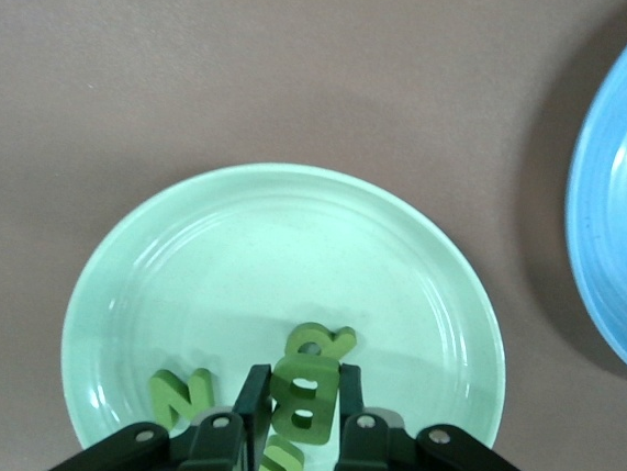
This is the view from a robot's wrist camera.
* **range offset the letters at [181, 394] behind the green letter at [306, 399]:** 64 millimetres.
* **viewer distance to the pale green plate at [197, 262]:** 204 millimetres.
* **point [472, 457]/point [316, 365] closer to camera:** Point [472, 457].
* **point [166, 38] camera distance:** 193 millimetres.
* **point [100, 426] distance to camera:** 204 millimetres.
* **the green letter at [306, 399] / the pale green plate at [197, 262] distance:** 90 millimetres.
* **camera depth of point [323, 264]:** 200 millimetres.
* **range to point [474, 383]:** 191 millimetres.
